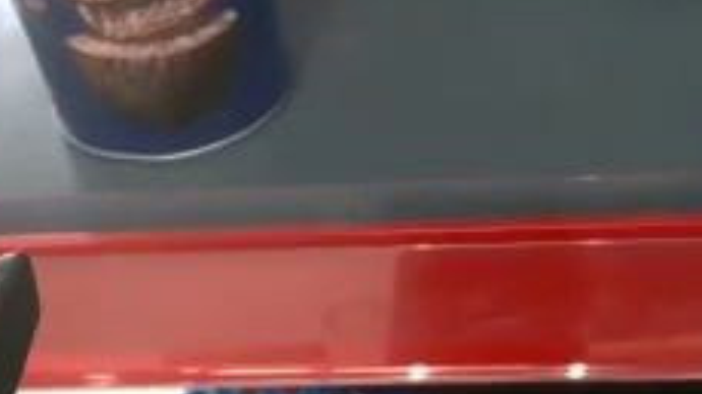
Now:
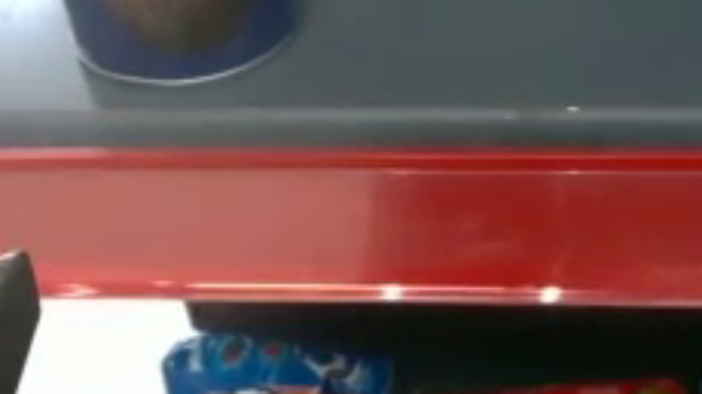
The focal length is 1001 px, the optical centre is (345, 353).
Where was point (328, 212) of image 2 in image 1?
[328, 292]
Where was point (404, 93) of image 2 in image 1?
[405, 162]
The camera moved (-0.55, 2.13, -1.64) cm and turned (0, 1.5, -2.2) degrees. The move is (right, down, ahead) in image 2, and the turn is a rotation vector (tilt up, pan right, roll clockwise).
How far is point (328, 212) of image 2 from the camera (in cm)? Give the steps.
In image 1: (328, 292)
Lens distortion: small
Without the rotation = (328, 292) rotated by (0, -1.5, 2.2) degrees = (304, 291)
Parallax in y = 291 - 212 = 79 px
Pixels from centre = 291 - 353 = -62 px
Depth = (focal length · move down - pixels from centre · move ahead) / parallax = (1001 · 2.13 - (-62) · (-1.64)) / 79 = (2132.13 - 101.68) / 79 = 2030.45 / 79 = 25.7 cm
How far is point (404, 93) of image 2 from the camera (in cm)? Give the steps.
In image 1: (405, 162)
Lens distortion: small
Without the rotation = (405, 162) rotated by (0, -1.5, 2.2) degrees = (386, 164)
Parallax in y = 164 - 93 = 71 px
Pixels from centre = 164 - 353 = -189 px
Depth = (focal length · move down - pixels from centre · move ahead) / parallax = (1001 · 2.13 - (-189) · (-1.64)) / 71 = (2132.13 - 309.96) / 71 = 1822.17 / 71 = 25.7 cm
